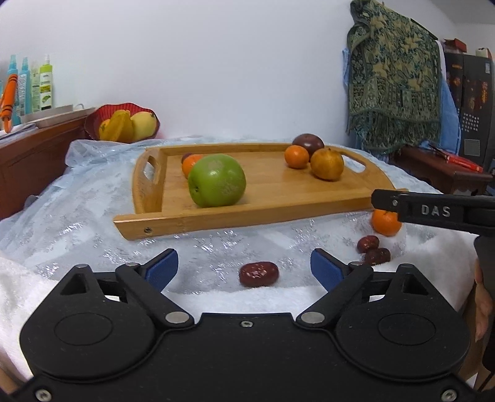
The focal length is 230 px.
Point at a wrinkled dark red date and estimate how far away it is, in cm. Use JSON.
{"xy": [255, 274], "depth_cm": 16.1}
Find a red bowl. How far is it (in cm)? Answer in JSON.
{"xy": [100, 115], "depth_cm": 54.0}
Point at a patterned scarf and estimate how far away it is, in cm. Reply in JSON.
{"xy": [396, 73], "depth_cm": 68.3}
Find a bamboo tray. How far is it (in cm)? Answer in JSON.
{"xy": [279, 193], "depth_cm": 29.0}
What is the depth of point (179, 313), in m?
0.062
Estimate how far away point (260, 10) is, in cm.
59.6
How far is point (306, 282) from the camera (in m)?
0.173
